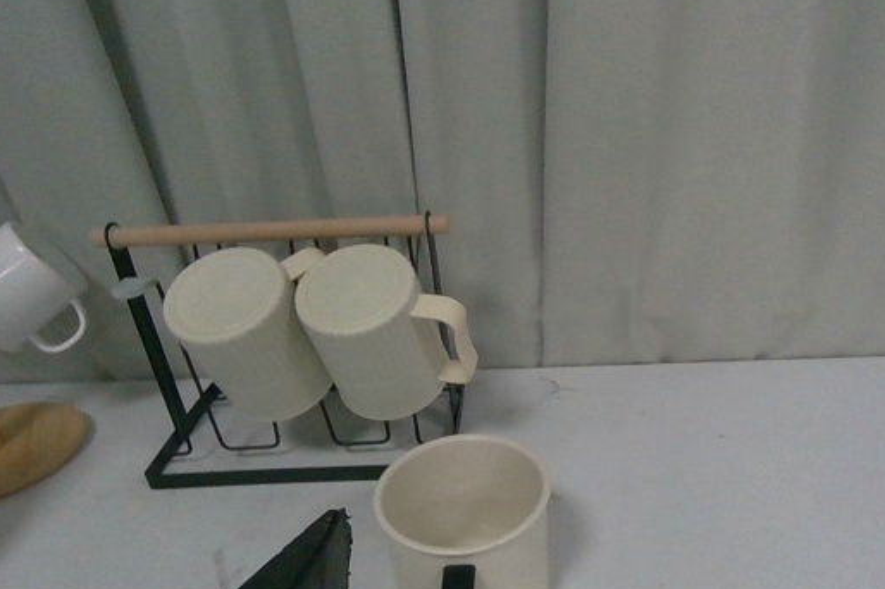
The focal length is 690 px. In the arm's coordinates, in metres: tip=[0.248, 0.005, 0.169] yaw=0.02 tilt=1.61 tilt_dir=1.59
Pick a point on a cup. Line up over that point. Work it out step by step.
Cup: pixel (460, 505)
Spot straight below the gripper: below the image
Error right in the image ≈ -0.071 m
Error up in the image ≈ 0.267 m
Image right, in the arm's axes = (cos(yaw), sin(yaw)) = (cos(0.02), sin(0.02)) = (1.000, 0.020)
Image up, in the arm's axes = (-sin(yaw), cos(yaw)) = (-0.020, 1.000)
Move = error right × image right + error up × image up = -0.071 × (1.000, 0.020) + 0.267 × (-0.020, 1.000) = (-0.076, 0.266) m
Target = tip + move = (0.248, 0.005) + (-0.076, 0.266) = (0.172, 0.271) m
Length of the move = √((-0.076)² + 0.266²) = 0.277 m
Lined up already (within 0.02 m)? 0.277 ≥ 0.02, so no
